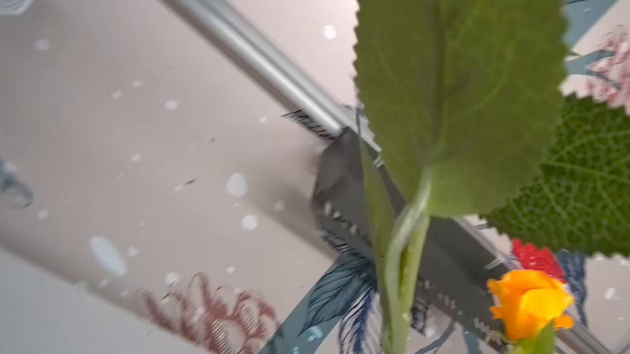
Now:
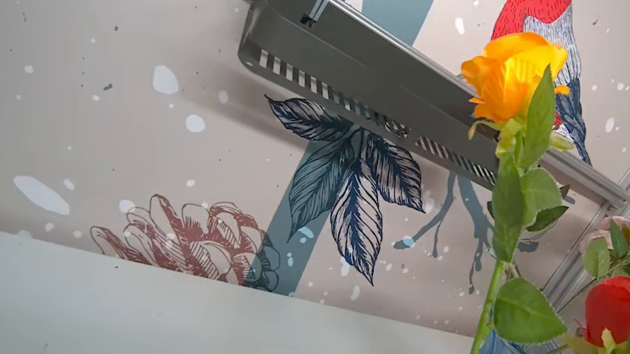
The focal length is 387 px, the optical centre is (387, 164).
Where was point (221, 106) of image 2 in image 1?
[275, 212]
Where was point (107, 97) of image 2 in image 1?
[187, 190]
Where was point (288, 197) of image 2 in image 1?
[308, 297]
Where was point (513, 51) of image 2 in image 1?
[530, 286]
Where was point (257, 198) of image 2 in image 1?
[281, 293]
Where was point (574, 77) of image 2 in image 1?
hidden
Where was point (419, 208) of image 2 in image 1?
[421, 331]
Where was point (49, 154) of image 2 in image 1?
[126, 225]
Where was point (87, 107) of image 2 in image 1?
[168, 194]
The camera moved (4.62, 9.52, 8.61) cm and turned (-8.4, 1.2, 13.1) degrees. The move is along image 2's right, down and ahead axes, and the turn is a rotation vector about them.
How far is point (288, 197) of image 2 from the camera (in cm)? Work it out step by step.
Same point in image 1: (308, 297)
Lens distortion: small, but non-square pixels can throw off triangulation
Estimated depth ≈ 60.8 cm
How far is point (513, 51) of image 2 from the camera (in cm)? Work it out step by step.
Same point in image 1: (530, 286)
Lens distortion: small, but non-square pixels can throw off triangulation
Estimated depth ≈ 27.1 cm
